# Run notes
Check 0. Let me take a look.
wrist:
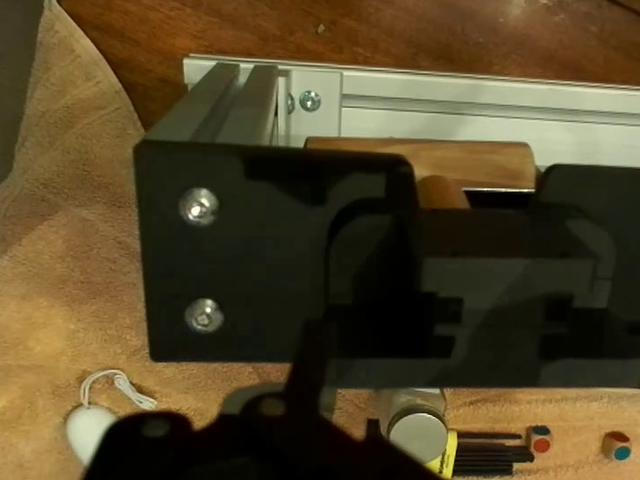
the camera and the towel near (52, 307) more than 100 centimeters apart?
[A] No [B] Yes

A

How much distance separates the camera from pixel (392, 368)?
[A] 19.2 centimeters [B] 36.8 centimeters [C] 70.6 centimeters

A

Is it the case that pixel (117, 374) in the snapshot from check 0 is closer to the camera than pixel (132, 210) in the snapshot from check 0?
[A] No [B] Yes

A

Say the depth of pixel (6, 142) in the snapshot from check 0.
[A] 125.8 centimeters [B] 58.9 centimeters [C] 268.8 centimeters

A

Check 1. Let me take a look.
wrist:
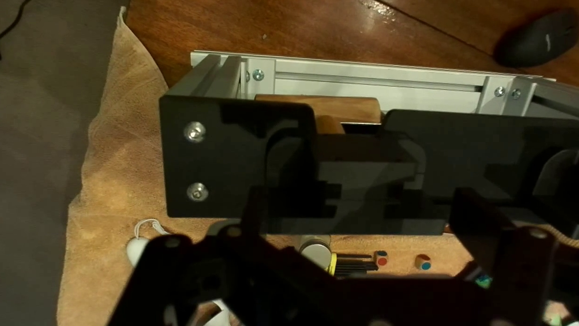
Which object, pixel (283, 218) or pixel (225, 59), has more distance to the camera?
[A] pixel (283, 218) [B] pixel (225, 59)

B

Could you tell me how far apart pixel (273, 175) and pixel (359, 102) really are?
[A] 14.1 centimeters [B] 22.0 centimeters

A

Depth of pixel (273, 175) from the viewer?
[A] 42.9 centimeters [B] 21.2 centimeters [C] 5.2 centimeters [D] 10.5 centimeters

B

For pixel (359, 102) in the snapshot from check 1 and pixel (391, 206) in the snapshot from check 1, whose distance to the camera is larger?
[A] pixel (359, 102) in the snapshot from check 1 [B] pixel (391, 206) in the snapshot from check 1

A

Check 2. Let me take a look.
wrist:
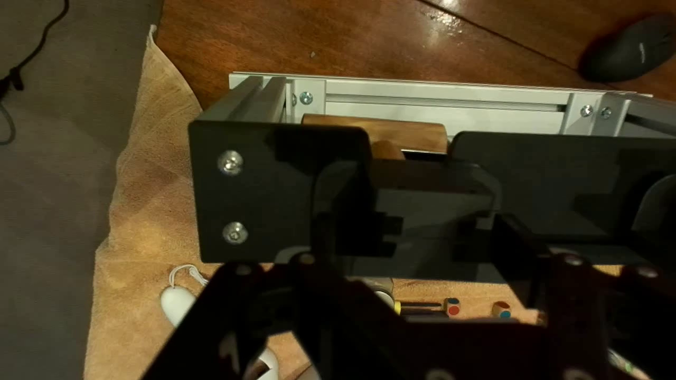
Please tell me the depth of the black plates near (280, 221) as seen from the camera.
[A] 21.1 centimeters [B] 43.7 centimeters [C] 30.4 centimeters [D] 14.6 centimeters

A

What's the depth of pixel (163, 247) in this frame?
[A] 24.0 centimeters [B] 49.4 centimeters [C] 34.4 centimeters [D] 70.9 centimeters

B

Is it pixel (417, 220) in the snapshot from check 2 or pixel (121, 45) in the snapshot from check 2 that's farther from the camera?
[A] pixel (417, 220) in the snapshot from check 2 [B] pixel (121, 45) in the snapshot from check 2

B

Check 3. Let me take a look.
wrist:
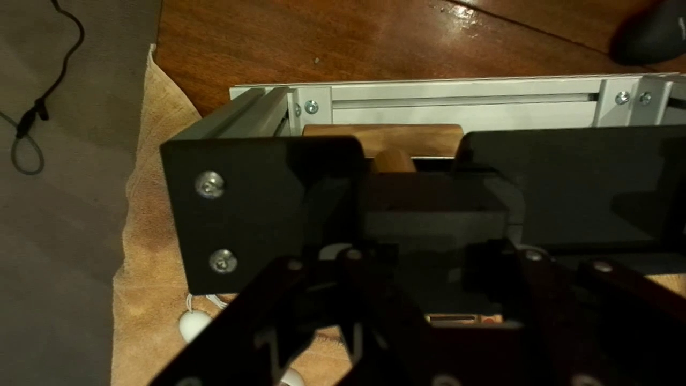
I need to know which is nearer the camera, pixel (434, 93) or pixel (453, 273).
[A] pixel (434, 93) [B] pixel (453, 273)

B

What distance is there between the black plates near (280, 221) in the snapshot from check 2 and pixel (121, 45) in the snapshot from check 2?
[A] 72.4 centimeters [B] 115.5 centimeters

B

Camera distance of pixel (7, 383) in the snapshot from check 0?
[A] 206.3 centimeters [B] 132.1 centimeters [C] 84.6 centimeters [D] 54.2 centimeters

D

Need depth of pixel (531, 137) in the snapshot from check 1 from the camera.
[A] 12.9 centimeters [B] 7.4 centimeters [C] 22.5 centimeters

C

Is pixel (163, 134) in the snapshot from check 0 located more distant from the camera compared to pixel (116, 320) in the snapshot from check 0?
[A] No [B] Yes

A

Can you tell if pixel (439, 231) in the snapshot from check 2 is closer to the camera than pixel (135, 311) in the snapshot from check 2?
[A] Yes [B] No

A

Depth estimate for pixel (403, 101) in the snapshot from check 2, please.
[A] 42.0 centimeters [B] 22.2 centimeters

A

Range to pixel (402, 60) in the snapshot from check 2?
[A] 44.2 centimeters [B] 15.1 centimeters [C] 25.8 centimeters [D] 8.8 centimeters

A

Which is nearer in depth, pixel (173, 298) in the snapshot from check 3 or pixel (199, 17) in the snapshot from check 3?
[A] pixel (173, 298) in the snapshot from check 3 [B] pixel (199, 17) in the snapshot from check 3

B

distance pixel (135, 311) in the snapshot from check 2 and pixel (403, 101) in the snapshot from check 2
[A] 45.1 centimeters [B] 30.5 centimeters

A

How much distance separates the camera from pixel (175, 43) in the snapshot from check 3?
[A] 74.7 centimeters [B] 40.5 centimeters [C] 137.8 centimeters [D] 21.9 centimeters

B

